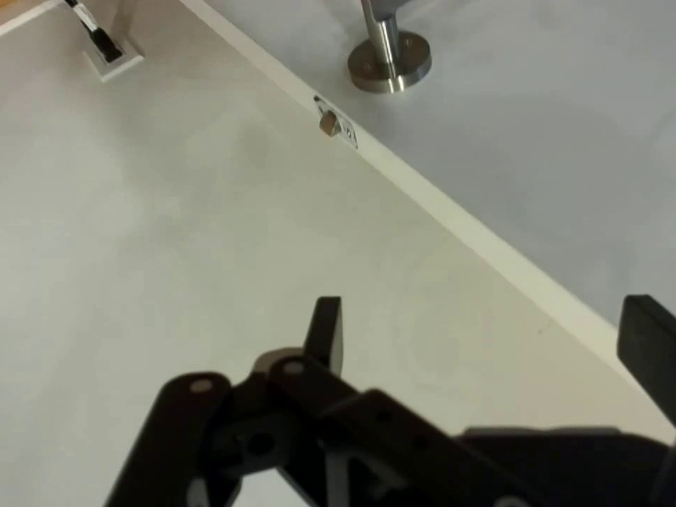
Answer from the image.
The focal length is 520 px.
Depth of the spot at pixel 120,42 from the viewer in mm? Answer in a sentence.
From the lens, the spot at pixel 120,42 is about 830 mm away.
Depth of the spot at pixel 448,141 from the viewer in mm? Answer in a sentence.
From the lens, the spot at pixel 448,141 is about 342 mm away.
Depth of the spot at pixel 186,47 from the viewer in mm? Answer in a sentence.
From the lens, the spot at pixel 186,47 is about 785 mm away.
Depth of the spot at pixel 179,53 from the viewer in mm? Answer in a sentence.
From the lens, the spot at pixel 179,53 is about 779 mm away.
Depth of the spot at pixel 601,318 from the viewer in mm? Answer in a sentence.
From the lens, the spot at pixel 601,318 is about 246 mm away.
Depth of the spot at pixel 581,132 from the viewer in mm? Answer in a sentence.
From the lens, the spot at pixel 581,132 is about 315 mm away.
What distance separates the spot at pixel 378,309 from the camera in mm? Answer in a sentence.
The depth at the spot at pixel 378,309 is 459 mm.
need distance the spot at pixel 120,42 to the spot at pixel 601,318
Answer in mm. Answer in a sentence.
The spot at pixel 120,42 and the spot at pixel 601,318 are 827 mm apart.
